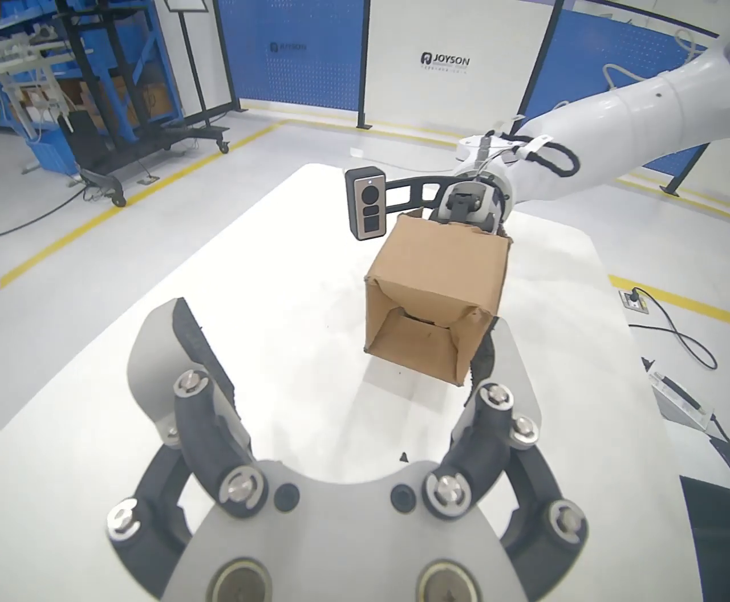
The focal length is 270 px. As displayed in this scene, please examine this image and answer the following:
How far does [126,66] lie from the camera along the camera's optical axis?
62.80 inches

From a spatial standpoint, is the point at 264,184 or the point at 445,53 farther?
the point at 445,53

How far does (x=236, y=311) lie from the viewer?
31.6cm

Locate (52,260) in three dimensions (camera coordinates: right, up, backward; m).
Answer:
(-1.463, 0.226, -1.246)

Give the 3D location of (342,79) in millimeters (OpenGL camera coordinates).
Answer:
(-58, 2156, -2502)

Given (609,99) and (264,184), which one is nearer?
(609,99)

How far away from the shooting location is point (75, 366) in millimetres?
253

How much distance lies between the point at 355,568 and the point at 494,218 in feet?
0.747

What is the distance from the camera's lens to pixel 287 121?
2.783m

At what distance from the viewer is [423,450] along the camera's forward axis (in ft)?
0.755

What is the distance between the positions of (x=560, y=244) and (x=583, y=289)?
11.7 cm

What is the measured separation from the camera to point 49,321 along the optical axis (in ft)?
3.312

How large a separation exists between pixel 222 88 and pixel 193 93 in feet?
1.556

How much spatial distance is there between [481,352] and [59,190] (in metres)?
2.751

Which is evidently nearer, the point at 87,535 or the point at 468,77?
the point at 87,535

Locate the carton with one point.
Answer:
(442, 274)

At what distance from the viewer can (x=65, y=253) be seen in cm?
128.2

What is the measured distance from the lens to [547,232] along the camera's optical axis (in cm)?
49.1
